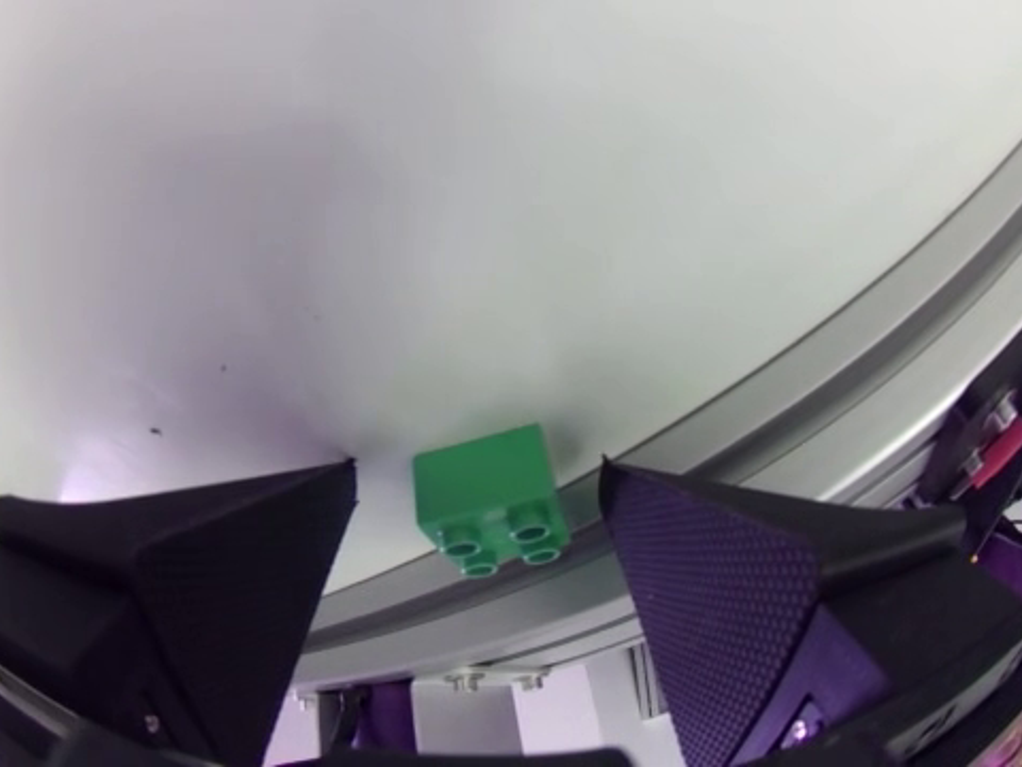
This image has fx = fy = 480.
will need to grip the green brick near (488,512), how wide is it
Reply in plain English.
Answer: Edge to edge, the green brick near (488,512) spans 0.031 metres.
